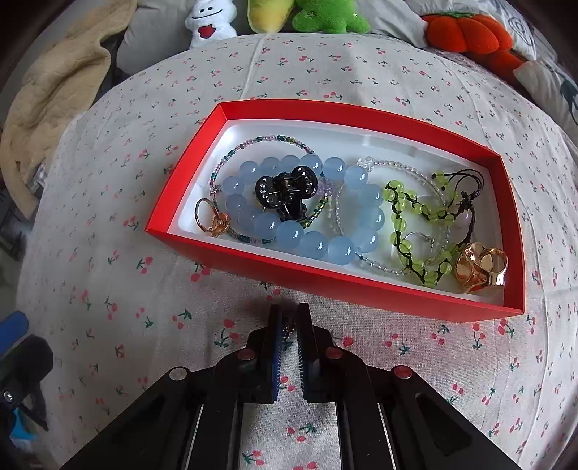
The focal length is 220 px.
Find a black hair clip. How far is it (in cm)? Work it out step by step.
Position in the image: (287, 190)
Endpoints: (261, 204), (317, 188)
Span in the image = sqrt((317 - 261)^2 + (204 - 188)^2) = 58 px
True span ≈ 2.4 cm
Distance from the camera = focal length * true span / span in the image = 220 * 2.4 / 58 = 9.1 cm
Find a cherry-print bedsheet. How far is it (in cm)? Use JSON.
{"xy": [108, 282], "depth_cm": 12.8}
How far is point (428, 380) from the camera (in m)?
0.090
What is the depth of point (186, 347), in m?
0.113
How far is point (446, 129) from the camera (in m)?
0.085
